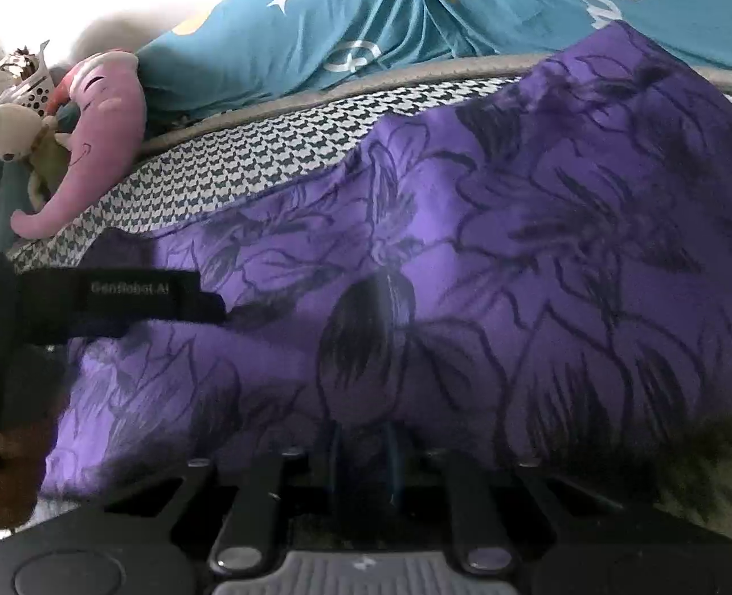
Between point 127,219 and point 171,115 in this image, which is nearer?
point 127,219

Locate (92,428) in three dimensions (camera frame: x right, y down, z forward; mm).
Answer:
(-162, 74, 205)

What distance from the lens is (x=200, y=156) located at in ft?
1.527

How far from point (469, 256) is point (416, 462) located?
9.6 centimetres

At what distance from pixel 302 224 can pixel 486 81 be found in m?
0.222

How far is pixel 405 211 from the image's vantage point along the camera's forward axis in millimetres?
208

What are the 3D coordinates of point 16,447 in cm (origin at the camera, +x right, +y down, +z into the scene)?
(-15.9, 6.3, 13.5)

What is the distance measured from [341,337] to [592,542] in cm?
14.9

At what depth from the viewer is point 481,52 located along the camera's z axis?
35.3 cm

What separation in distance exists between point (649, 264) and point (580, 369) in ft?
0.155

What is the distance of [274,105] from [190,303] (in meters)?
0.385

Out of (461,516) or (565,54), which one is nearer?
(461,516)

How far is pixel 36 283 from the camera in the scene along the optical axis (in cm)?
13.2

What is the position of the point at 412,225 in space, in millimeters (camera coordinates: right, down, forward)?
(22, -34, 199)

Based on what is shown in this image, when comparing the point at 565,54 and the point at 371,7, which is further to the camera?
the point at 371,7

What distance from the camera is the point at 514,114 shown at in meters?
0.195

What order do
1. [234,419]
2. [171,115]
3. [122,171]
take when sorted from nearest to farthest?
[234,419] → [122,171] → [171,115]

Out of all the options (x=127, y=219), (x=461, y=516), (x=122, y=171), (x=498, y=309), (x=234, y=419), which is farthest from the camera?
(x=122, y=171)

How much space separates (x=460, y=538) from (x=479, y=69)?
393 mm

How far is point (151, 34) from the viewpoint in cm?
59.9

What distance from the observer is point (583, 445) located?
11.1 cm

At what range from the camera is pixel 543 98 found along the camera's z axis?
0.638 feet

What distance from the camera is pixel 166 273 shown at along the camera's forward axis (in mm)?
165
